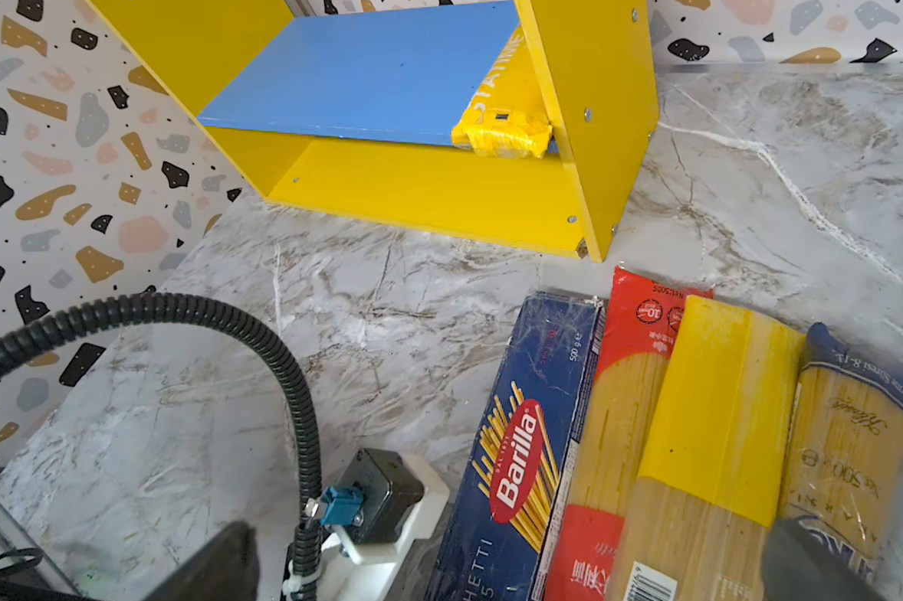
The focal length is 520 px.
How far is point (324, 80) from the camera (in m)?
0.579
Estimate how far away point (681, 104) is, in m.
0.587
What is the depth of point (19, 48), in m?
0.606
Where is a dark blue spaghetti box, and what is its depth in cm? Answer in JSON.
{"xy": [494, 555], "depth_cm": 33.9}
